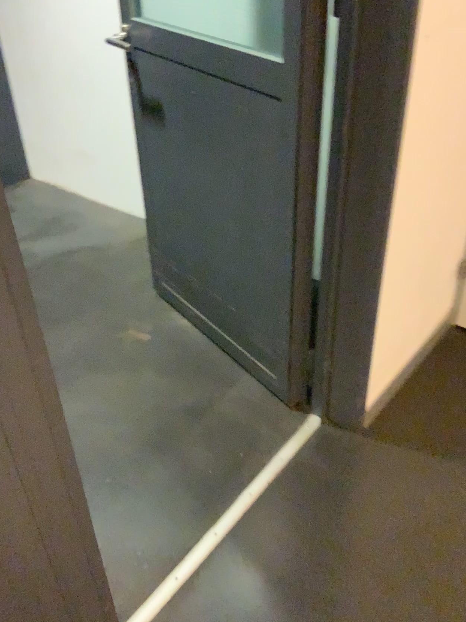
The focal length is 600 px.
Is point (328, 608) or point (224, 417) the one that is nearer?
point (328, 608)

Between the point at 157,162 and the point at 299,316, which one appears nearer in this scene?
the point at 299,316

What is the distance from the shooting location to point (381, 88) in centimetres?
125

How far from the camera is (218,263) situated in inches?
76.8

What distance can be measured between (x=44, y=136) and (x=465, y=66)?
2400mm

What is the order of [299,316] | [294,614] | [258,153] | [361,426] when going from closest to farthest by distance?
[294,614] < [258,153] < [299,316] < [361,426]

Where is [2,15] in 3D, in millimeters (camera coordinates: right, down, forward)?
(-1151, -1470, 2950)

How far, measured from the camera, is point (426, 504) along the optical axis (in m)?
1.63

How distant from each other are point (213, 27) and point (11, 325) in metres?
1.08

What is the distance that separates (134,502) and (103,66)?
6.44ft

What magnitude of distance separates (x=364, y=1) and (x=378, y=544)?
4.12 ft

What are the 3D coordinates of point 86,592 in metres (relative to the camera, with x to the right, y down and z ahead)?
(-0.28, 0.53, 1.16)

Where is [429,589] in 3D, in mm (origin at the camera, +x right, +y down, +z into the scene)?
(461, 652, 1440)

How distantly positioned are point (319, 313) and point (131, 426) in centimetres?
69

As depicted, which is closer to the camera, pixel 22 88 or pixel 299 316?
pixel 299 316

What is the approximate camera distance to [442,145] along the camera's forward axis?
1.55 meters

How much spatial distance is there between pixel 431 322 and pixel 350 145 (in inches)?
37.7

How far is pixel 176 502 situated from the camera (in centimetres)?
166

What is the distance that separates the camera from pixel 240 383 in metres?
2.02

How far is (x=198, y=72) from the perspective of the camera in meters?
1.63

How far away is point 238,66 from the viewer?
1486mm

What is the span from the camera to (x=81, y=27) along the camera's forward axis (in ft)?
8.72

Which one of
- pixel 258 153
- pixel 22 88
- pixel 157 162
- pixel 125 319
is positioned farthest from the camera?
pixel 22 88
